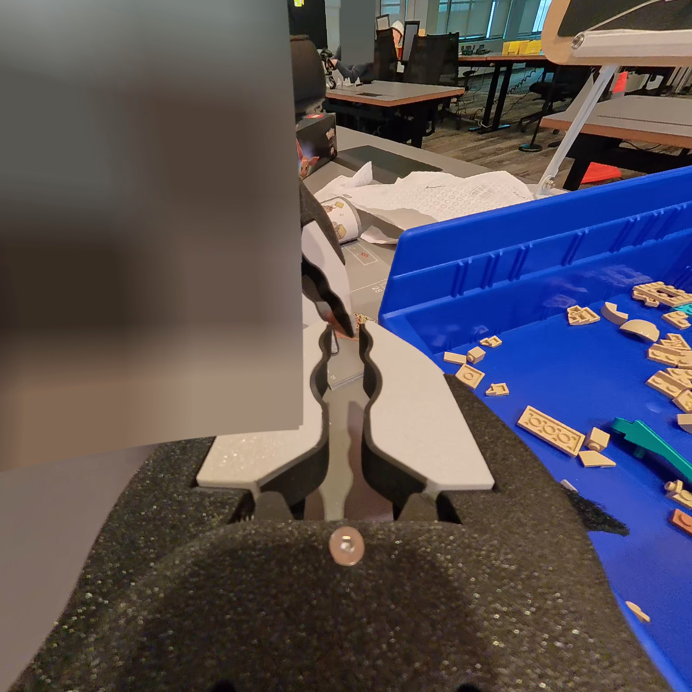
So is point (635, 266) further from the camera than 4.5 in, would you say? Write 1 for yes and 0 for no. 1
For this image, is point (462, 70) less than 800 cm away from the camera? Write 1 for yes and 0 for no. 1
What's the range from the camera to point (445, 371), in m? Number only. 0.215
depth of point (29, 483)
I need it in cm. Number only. 17.8
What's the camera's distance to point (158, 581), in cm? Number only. 4.5
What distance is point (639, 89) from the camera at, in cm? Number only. 418.5
